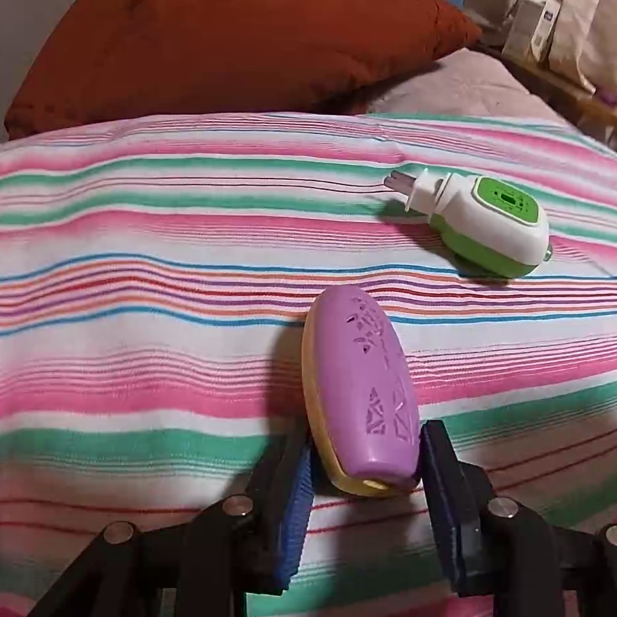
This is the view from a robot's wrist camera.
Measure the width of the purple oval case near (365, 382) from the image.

3.3cm

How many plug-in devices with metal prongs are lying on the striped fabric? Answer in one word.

One

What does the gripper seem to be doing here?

It seems to be grasping a smooth oval object, either to pick it up or set it down on the striped fabric.

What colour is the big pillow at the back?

The pillow is a rusty reddish-brown.

